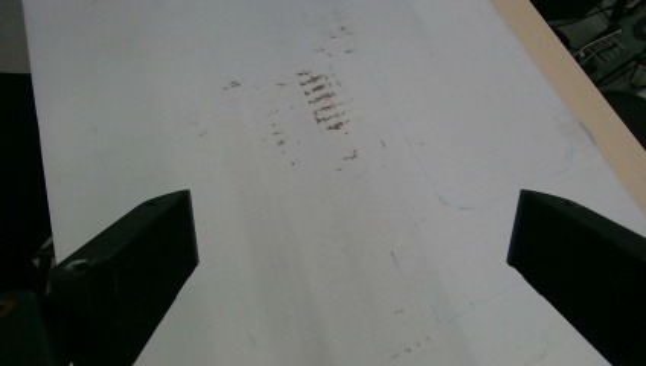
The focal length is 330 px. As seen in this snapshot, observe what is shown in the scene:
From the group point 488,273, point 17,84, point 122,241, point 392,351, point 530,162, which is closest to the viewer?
point 122,241

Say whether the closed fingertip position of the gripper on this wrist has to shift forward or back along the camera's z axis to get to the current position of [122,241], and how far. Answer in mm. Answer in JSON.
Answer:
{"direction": "back", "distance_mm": 45}

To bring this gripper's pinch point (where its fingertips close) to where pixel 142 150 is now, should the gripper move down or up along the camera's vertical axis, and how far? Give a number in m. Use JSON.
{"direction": "up", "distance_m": 0.036}

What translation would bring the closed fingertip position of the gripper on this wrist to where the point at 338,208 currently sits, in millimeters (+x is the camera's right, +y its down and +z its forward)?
(6, 12, 167)

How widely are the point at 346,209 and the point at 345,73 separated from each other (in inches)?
5.61

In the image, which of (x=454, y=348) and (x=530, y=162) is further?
(x=530, y=162)

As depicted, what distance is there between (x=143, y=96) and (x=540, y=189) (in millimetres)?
377

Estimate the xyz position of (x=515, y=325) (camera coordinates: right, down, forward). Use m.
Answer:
(0.157, 0.115, 0.266)

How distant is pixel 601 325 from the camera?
72 millimetres

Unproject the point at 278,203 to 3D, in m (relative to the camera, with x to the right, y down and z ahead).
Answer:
(-0.036, 0.016, 0.273)

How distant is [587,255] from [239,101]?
280 mm

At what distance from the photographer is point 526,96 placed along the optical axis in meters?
0.357

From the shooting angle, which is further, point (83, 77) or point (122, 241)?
point (83, 77)

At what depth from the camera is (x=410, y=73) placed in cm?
34.5

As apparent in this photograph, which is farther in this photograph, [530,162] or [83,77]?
[530,162]

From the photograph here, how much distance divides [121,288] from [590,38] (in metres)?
1.726

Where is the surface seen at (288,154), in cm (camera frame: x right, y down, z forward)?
(-2.9, -2.5, 29.0)

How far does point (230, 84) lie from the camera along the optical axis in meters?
0.308

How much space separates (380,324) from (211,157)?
19.0 cm

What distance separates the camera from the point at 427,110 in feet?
1.087

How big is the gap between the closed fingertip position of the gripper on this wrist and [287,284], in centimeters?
15.8

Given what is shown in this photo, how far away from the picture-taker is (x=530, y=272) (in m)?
0.091

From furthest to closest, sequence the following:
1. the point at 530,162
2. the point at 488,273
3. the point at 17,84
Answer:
the point at 17,84 > the point at 530,162 > the point at 488,273

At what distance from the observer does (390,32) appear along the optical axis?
0.363m

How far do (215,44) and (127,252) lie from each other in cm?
30.2

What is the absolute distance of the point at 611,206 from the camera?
32.2 cm

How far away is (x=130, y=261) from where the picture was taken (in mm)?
68
